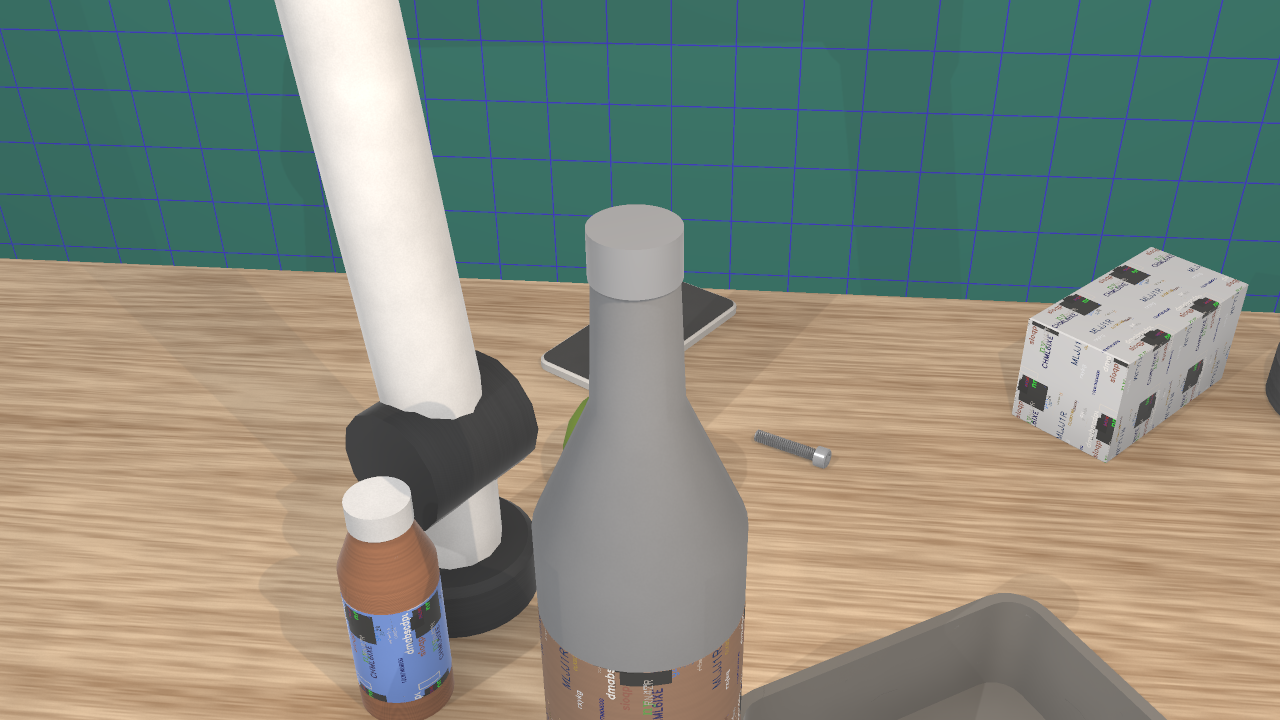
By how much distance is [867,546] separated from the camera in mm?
707

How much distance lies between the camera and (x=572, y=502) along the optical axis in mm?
418

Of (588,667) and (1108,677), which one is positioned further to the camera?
(1108,677)

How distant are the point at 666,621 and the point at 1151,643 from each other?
340 millimetres

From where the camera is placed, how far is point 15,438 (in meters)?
0.804

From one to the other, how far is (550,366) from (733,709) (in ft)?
1.348

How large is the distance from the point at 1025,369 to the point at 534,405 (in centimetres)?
31.2

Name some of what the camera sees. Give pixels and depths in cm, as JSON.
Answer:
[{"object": "bottle", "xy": [639, 508], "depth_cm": 40.8}]

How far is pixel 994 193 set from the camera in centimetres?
110.9

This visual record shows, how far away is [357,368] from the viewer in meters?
0.865

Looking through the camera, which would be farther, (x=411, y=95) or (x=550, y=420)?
(x=550, y=420)

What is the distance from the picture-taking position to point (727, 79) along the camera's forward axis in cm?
107.9

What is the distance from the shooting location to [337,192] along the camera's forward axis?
0.549 meters

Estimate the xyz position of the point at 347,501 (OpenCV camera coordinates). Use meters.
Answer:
(-0.129, 0.062, 0.557)

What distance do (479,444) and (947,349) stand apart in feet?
1.304

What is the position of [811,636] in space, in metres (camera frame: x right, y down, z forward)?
(0.088, 0.142, 0.650)

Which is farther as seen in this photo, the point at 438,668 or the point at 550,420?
the point at 550,420

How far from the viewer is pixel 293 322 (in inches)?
36.11
